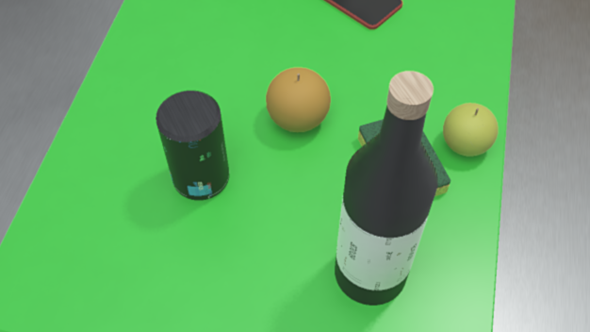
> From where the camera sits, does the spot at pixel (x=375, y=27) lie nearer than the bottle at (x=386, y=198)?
no
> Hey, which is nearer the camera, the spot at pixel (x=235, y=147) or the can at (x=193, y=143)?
can at (x=193, y=143)
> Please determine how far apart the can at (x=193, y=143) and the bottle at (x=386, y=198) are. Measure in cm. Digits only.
22.5
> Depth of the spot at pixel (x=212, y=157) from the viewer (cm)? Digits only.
71.3
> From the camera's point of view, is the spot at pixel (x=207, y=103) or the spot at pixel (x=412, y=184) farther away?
spot at pixel (x=207, y=103)
